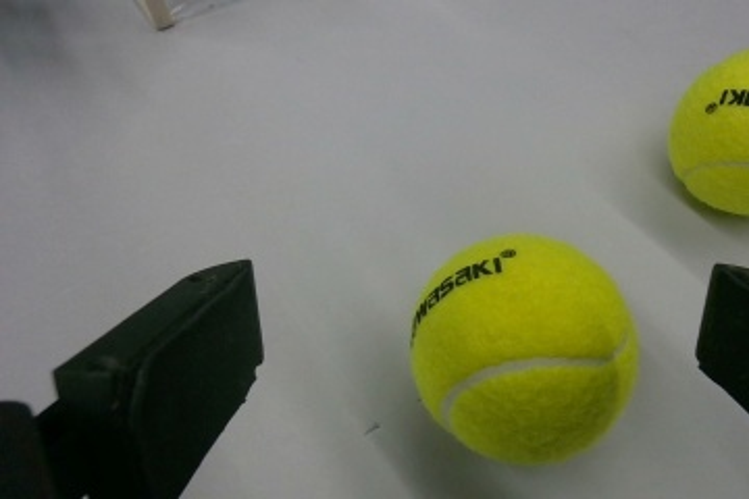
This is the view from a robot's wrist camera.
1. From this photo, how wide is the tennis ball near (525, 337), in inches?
Around 2.4 inches, I'd say.
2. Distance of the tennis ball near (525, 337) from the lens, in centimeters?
Roughly 10.8 centimeters.
